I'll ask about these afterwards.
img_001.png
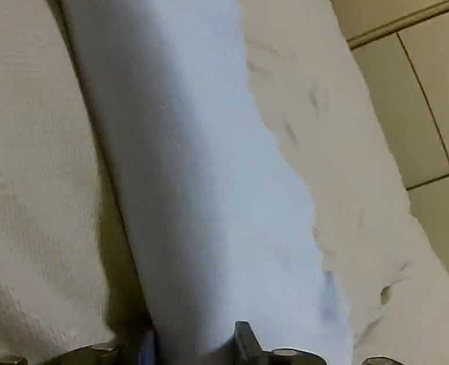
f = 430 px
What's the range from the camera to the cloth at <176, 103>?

153 millimeters

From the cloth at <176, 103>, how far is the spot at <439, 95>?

2072 millimeters

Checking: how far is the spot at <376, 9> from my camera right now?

2032 millimeters

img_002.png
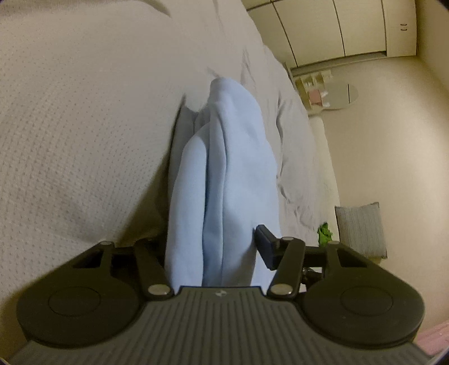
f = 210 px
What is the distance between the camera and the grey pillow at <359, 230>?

1076 millimeters

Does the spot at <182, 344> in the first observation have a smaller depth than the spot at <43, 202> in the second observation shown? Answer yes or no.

no

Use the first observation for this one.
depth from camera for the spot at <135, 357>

97 millimeters

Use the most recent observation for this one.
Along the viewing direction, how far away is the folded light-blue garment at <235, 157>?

136 millimeters

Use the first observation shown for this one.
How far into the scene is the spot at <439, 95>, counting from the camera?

1894 millimeters

